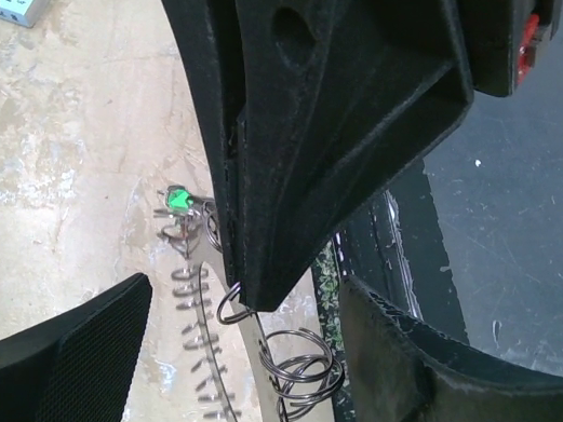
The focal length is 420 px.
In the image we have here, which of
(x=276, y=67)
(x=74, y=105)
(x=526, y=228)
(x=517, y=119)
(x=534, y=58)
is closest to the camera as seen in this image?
(x=276, y=67)

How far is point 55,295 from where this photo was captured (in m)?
0.362

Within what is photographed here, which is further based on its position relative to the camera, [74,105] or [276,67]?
[74,105]

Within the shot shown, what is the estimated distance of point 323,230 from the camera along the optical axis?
11.4 cm

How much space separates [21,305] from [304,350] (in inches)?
9.96

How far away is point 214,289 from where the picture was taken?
388mm

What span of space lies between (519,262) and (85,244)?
17.12 inches

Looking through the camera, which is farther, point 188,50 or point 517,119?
point 517,119

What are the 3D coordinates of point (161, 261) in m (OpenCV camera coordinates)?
(-0.112, 0.047, 0.388)

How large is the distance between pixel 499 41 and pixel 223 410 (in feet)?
1.155

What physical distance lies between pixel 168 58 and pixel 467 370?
466 mm

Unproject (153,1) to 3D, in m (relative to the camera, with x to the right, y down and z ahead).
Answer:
(-0.149, -0.245, 0.486)

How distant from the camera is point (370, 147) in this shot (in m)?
0.110

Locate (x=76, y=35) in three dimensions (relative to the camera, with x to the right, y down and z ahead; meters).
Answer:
(-0.226, -0.194, 0.454)

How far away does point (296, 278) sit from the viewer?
118mm

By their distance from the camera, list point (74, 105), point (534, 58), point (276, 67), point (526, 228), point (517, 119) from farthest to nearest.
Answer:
1. point (517, 119)
2. point (526, 228)
3. point (74, 105)
4. point (534, 58)
5. point (276, 67)

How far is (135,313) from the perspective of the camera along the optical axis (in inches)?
5.08

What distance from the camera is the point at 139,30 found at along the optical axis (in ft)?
1.540

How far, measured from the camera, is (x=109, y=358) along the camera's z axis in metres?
0.106

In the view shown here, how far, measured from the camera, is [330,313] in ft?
1.337

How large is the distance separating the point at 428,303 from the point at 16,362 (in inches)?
15.59

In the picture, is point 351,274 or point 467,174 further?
point 467,174

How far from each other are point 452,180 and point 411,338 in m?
0.410
